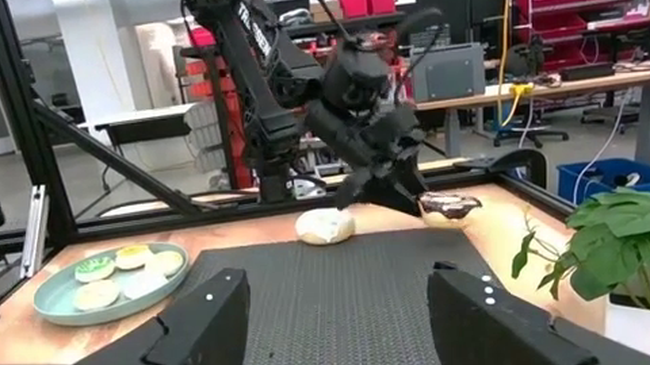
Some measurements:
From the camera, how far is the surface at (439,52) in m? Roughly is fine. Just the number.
2.2
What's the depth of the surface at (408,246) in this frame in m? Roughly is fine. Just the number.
0.5
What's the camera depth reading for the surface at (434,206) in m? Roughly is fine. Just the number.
0.6
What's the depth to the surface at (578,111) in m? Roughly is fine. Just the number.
4.6
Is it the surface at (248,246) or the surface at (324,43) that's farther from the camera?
surface at (324,43)
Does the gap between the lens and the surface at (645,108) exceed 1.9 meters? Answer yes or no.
Yes
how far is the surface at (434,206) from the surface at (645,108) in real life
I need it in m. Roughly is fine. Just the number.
2.8
